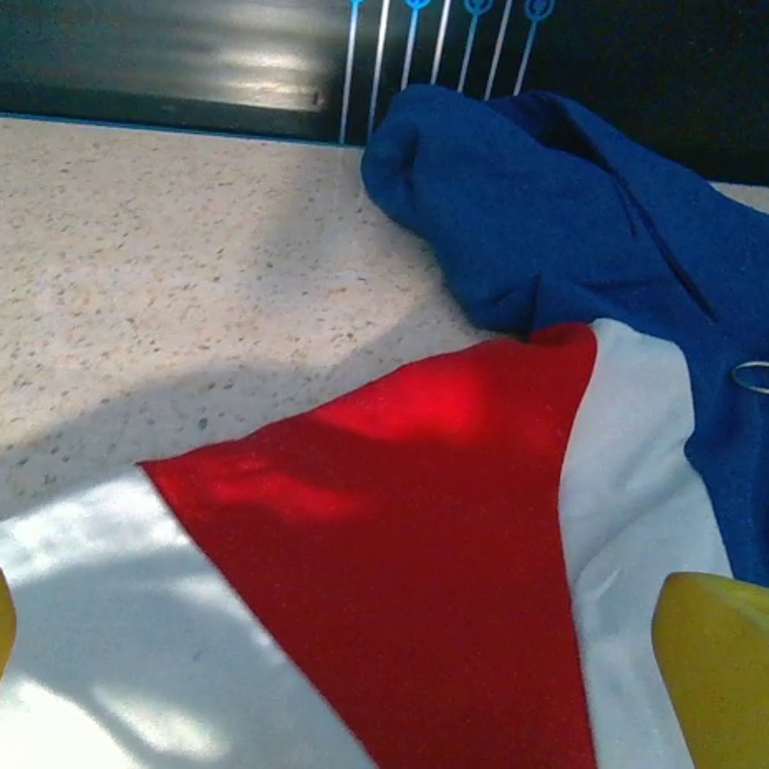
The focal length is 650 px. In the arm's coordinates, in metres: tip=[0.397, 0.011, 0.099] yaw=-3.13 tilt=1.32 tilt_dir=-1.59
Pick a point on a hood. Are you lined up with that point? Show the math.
Hood: at (570, 189)
Spot straight below the gripper: (307, 730)
Gap right in the picture ≈ 0.115 m
Gap up in the picture ≈ 0.233 m
Picture right, in the arm's axes = (cos(yaw), sin(yaw)) = (cos(-3.13), sin(-3.13)) = (-1.000, -0.012)
Picture up, in the arm's axes = (-sin(yaw), cos(yaw)) = (0.012, -1.000)
Move = gap right × picture right + gap up × picture up = 0.115 × (-1.000, -0.012) + 0.233 × (0.012, -1.000) = (-0.112, -0.234) m
New position = tip + move = (0.397, 0.011) + (-0.112, -0.234) = (0.285, -0.223) m
Distance to move = √((-0.112)² + (-0.234)²) = 0.259 m
Lined up (within 0.02 m)? 0.259 ≥ 0.02, so no
